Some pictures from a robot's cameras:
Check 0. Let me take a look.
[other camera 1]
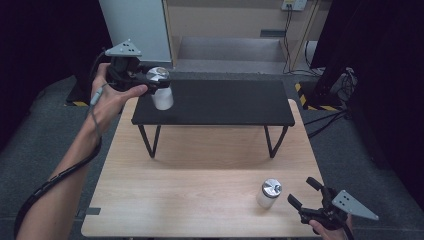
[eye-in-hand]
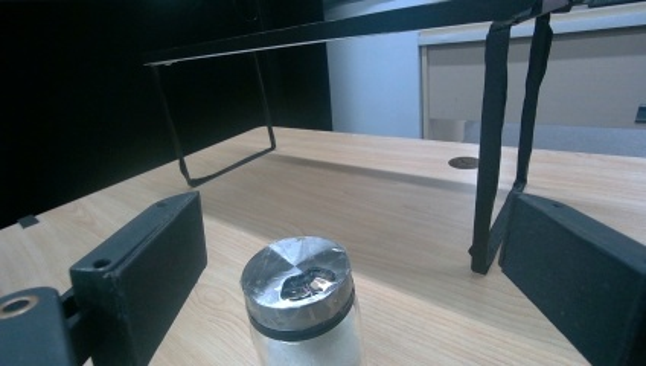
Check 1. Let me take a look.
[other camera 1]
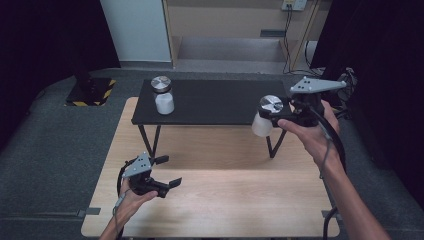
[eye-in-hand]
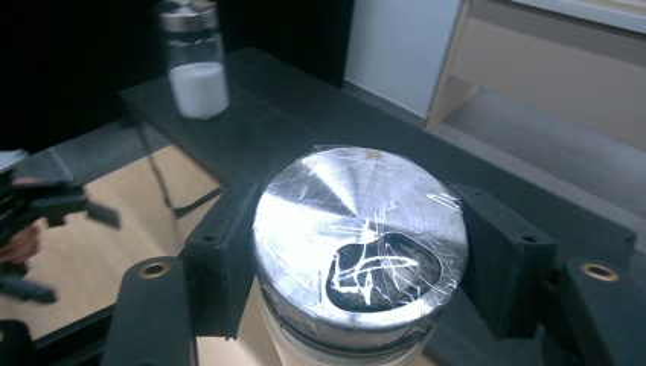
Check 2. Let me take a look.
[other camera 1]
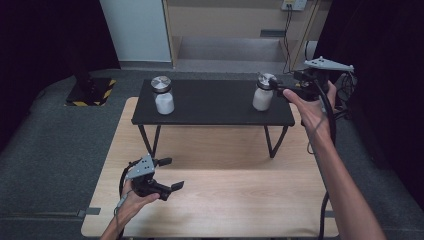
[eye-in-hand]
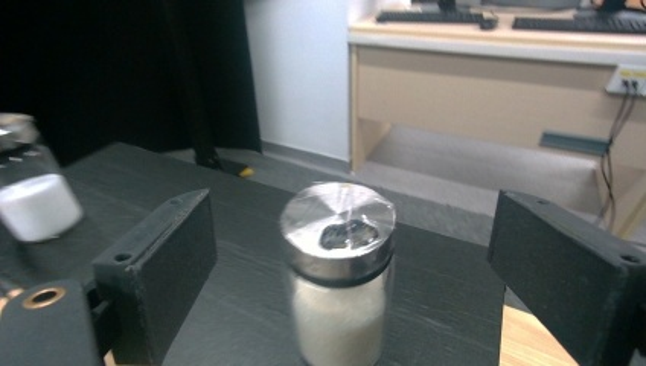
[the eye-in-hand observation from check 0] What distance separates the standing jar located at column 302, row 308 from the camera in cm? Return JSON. {"estimate_cm": 18}
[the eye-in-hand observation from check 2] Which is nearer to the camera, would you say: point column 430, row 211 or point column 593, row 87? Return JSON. {"estimate": "point column 593, row 87"}
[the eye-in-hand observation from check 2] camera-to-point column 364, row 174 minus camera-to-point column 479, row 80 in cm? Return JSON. {"estimate_cm": 52}
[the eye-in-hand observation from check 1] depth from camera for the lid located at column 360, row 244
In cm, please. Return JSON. {"estimate_cm": 8}
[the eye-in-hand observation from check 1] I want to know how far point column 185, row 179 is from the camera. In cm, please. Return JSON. {"estimate_cm": 67}
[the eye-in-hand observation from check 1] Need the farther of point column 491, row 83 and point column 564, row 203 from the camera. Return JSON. {"estimate": "point column 491, row 83"}
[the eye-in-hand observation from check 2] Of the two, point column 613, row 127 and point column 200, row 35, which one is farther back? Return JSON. {"estimate": "point column 200, row 35"}
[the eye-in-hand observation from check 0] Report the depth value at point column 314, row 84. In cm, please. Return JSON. {"estimate_cm": 192}
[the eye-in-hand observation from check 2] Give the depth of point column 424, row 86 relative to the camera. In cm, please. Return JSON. {"estimate_cm": 152}
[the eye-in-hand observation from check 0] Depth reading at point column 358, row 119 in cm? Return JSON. {"estimate_cm": 208}
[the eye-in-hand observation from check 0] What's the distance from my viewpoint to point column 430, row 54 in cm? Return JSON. {"estimate_cm": 168}
